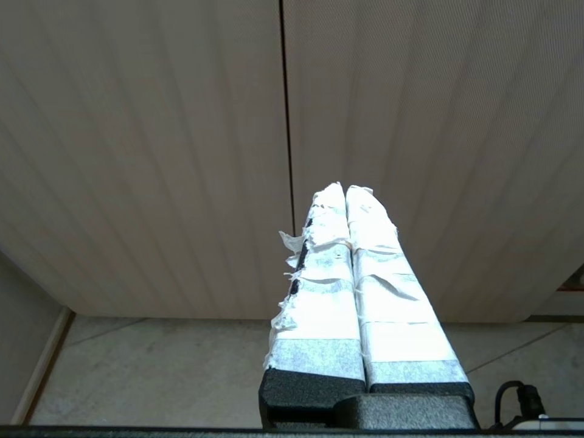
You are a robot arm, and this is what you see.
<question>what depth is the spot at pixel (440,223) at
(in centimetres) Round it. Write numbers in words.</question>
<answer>fifty centimetres</answer>
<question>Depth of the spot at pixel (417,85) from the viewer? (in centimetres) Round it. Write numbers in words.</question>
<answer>thirty-four centimetres</answer>
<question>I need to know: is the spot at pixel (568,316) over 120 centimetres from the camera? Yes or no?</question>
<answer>no</answer>
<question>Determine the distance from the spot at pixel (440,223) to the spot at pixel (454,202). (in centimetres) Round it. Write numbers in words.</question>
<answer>four centimetres</answer>
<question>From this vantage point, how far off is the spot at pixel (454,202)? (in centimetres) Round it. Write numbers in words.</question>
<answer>forty-six centimetres</answer>
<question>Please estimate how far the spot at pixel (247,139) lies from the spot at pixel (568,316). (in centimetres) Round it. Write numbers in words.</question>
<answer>seventy-seven centimetres</answer>
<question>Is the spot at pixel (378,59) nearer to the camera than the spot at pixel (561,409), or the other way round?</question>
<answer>the spot at pixel (378,59)</answer>
